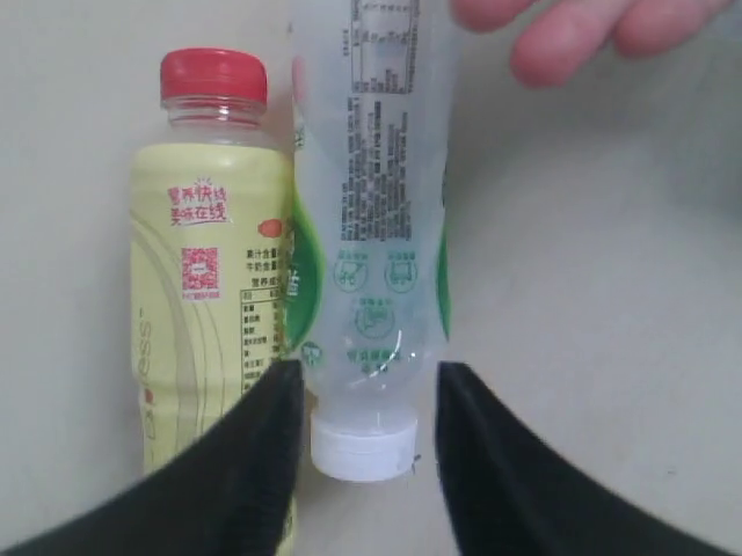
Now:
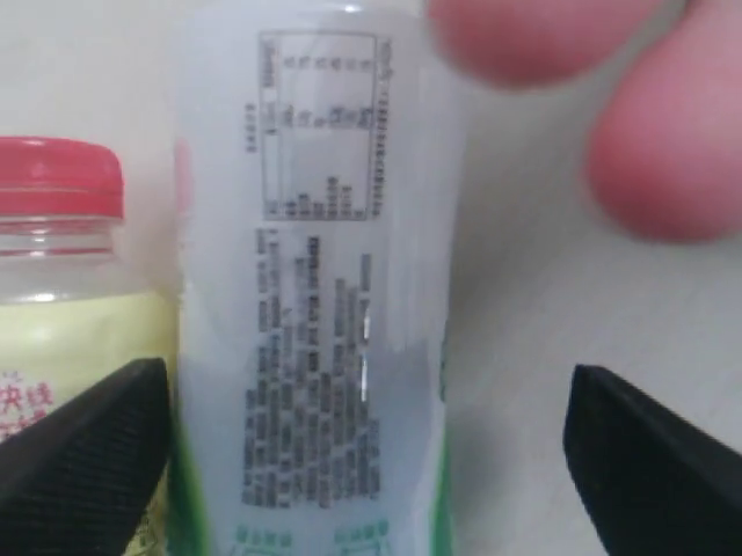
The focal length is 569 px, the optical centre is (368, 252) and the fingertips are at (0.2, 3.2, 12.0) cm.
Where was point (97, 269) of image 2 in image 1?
[252, 133]
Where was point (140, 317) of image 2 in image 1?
[273, 162]
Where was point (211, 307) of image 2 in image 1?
[322, 141]
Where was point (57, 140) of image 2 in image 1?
[234, 52]
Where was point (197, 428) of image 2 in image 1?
[315, 205]
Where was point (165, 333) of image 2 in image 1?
[285, 174]
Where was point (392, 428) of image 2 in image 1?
[417, 207]
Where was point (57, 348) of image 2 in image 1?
[231, 169]
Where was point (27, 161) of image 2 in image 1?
[218, 63]
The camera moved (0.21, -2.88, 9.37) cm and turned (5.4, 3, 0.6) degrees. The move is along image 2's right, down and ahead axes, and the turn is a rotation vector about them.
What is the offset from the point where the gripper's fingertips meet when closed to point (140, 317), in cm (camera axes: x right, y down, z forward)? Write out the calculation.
Match in image 1: (273, 162)
Lens distortion: small
Without the rotation = (273, 162) rotated by (-5.4, -3, -0.6) degrees = (243, 217)
Shift in x = 243 − 140 = 103 px
Pixels from centre = 243 − 368 = -125 px
Depth = (focal length × move right − pixels from centre × move ahead) ÷ shift = (569 × 0.21 − (-125) × 9.37) ÷ 103 = (119.49 − (-1171.25)) ÷ 103 = 1290.74 ÷ 103 = 12.5 cm
Right of the camera = (x − centre x) × depth ÷ focal length = (140 − 368) × 12.5 ÷ 569 = -5.0 cm
Down from the camera = (y − centre y) × depth ÷ focal length = (317 − 252) × 12.5 ÷ 569 = 1.4 cm
Offset = (right, down, depth) − fingertips = (-5.0, 1.4, 12.5) − (0.2, 3.2, 12.0) = (-5.2, -1.8, 0.5) cm
Between the fingers? no
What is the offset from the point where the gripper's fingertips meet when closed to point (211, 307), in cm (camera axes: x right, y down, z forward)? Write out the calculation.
Match in image 1: (322, 141)
Lens distortion: small
Without the rotation = (322, 141) rotated by (-5.4, -3, -0.6) degrees = (292, 196)
Shift in y = 196 − 307 = -111 px
Pixels from centre = 196 − 252 = -56 px
Depth = (focal length × move down − pixels from centre × move ahead) ÷ shift = (569 × (-2.88) − (-56) × 9.37) ÷ (-111) = (-1638.72 − (-524.72)) ÷ (-111) = -1114 ÷ (-111) = 10.0 cm
Right of the camera = (x − centre x) × depth ÷ focal length = (211 − 368) × 10.0 ÷ 569 = -2.8 cm
Down from the camera = (y − centre y) × depth ÷ focal length = (307 − 252) × 10.0 ÷ 569 = 1.0 cm
Offset = (right, down, depth) − fingertips = (-2.8, 1.0, 10.0) − (0.2, 3.2, 12.0) = (-3.0, -2.2, -2.0) cm
Between the fingers? no
